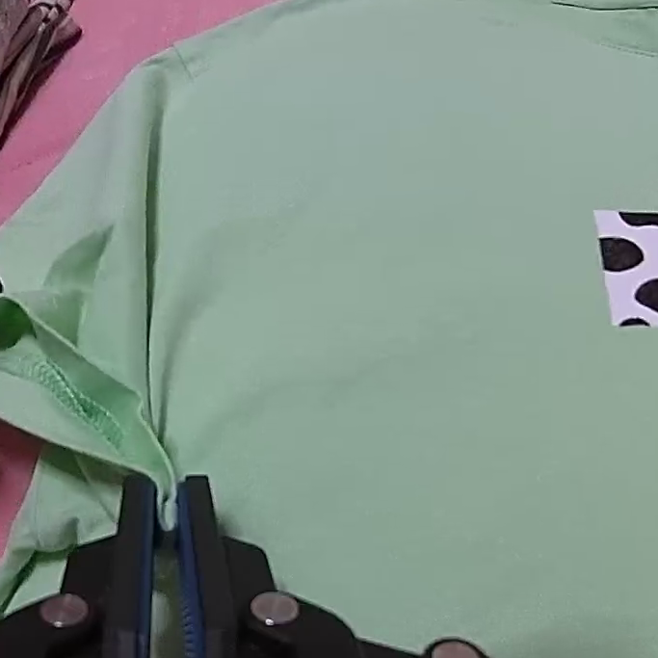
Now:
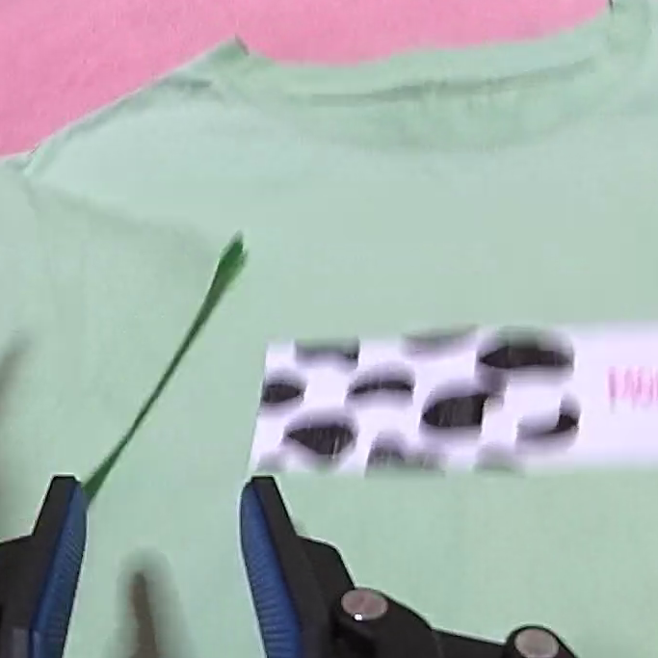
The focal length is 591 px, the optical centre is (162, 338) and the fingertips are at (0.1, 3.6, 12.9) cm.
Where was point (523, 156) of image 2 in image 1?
out of view
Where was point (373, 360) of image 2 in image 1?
out of view
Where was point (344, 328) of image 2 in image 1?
[656, 206]
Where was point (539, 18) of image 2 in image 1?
out of view
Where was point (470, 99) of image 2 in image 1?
out of view
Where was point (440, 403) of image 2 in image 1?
out of view
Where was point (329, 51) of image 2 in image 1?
out of view
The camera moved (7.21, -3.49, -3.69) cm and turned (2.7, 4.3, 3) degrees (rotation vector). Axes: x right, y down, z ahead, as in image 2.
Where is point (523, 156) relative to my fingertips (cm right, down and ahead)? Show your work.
In image 1: out of view, so can't triangulate
Depth by eye: about 16.0 cm
Right of the camera: about 11.8 cm
Down from the camera: about -6.0 cm
Offset = (right, down, depth) - fingertips = (11.8, -6.0, 16.0) - (0.1, 3.6, 12.9) = (11.7, -9.6, 3.1) cm
If I closed now, would that point be between the fingertips? no
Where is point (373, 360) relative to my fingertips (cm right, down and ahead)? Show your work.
In image 1: out of view, so can't triangulate
Depth by eye: about 15.3 cm
Right of the camera: about 5.7 cm
Down from the camera: about 0.6 cm
Offset = (right, down, depth) - fingertips = (5.7, 0.6, 15.3) - (0.1, 3.6, 12.9) = (5.6, -3.0, 2.4) cm
If I closed now, would that point be between the fingertips? no
